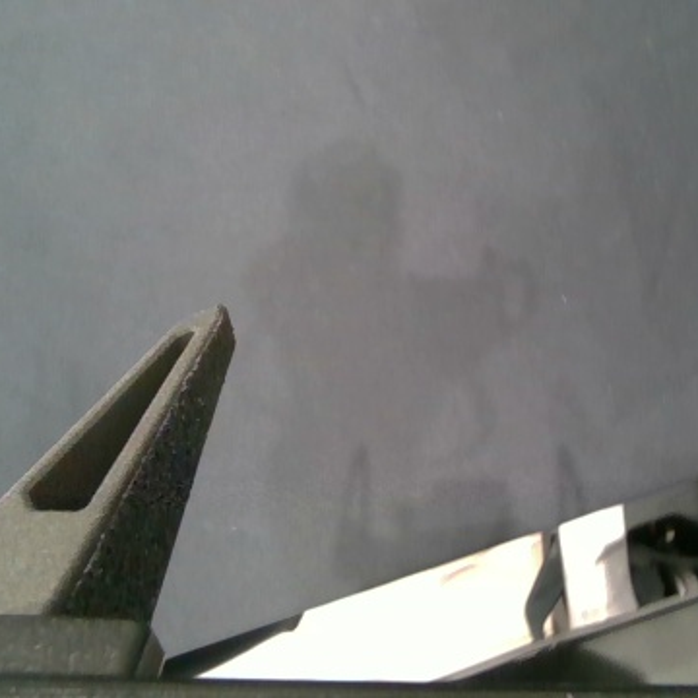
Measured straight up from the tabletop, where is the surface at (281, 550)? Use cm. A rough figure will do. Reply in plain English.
The surface at (281, 550) is 0 centimeters above the tabletop.
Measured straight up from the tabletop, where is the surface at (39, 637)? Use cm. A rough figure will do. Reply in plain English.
Relative to the tabletop, the height of the surface at (39, 637) is 28 centimeters.
